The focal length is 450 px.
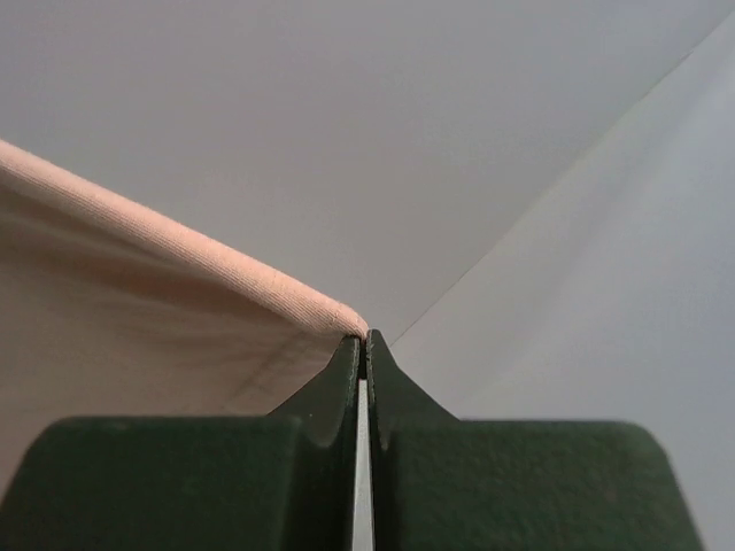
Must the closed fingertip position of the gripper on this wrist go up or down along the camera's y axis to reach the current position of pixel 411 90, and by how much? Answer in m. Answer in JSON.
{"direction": "up", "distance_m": 0.257}

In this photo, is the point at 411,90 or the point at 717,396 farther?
the point at 411,90

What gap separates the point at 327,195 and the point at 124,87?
30.1 cm

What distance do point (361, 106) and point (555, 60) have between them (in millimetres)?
238

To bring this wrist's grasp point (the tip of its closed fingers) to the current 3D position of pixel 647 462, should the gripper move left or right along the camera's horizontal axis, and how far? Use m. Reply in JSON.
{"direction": "right", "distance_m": 0.021}

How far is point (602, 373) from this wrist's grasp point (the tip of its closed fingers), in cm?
37.9

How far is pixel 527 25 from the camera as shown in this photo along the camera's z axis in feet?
1.661

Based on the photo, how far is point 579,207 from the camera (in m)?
0.574

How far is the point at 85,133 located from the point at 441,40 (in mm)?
499

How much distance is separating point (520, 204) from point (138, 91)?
0.543 meters

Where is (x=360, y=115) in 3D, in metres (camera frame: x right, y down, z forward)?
(-0.010, -0.215, 0.587)

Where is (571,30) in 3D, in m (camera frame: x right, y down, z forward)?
(0.230, -0.283, 0.505)

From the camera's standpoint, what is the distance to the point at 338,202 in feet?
2.191

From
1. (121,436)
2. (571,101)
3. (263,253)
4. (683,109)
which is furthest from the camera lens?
(263,253)

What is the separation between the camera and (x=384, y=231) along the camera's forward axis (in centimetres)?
69.0

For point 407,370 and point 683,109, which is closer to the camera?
point 683,109

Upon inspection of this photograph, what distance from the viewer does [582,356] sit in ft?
1.538

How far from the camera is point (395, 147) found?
23.97 inches

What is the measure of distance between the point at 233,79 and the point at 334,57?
135 mm

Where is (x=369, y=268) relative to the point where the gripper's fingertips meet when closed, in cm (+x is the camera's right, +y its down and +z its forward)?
(0.3, -3.9, 58.4)

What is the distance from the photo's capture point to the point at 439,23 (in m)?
0.512

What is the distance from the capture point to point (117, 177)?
0.663 m

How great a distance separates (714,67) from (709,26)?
47 mm

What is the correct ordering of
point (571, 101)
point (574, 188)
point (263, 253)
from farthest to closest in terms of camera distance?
1. point (263, 253)
2. point (574, 188)
3. point (571, 101)

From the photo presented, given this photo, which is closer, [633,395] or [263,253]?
[633,395]

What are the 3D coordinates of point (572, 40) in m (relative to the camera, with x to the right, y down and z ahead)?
(0.234, -0.275, 0.511)

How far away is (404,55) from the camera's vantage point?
1.761 feet
